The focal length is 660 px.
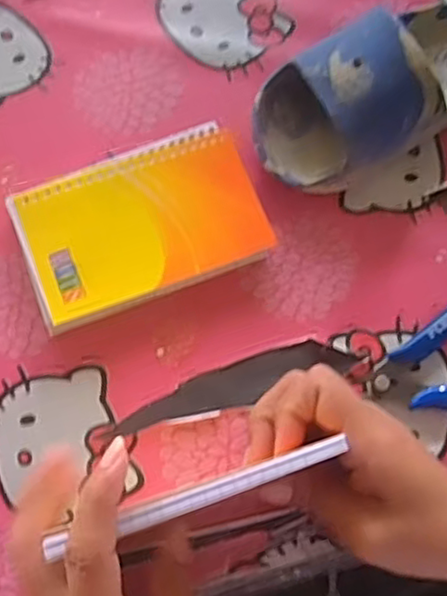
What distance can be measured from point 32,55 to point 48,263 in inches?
6.05

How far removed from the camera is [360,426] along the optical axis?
28.6 centimetres

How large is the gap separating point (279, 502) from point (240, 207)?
0.166m

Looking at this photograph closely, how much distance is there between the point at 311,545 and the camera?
339 mm

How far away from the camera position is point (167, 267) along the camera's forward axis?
371mm

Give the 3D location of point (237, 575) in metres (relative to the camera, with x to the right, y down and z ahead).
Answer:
(0.007, 0.141, 0.334)

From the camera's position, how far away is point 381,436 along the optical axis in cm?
28.5

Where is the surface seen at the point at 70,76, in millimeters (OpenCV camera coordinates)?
(-98, -142, 428)

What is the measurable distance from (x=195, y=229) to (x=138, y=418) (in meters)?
0.110

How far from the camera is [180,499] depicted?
27.1 cm

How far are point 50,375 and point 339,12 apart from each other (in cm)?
30.1

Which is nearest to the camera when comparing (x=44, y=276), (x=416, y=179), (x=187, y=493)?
(x=187, y=493)

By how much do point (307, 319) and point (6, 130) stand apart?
0.722 ft

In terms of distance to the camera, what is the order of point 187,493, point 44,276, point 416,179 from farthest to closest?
1. point 416,179
2. point 44,276
3. point 187,493

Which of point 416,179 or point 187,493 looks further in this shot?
point 416,179

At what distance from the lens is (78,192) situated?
1.246ft

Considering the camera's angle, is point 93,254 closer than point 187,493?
No

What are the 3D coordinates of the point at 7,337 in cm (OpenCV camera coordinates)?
(-12.1, 2.2, 37.2)

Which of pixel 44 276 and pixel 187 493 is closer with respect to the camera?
pixel 187 493

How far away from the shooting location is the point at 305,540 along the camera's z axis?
0.340m

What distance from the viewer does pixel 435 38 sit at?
1.390 ft

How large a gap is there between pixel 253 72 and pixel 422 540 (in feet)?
0.974

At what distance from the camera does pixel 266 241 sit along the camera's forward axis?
1.238 ft
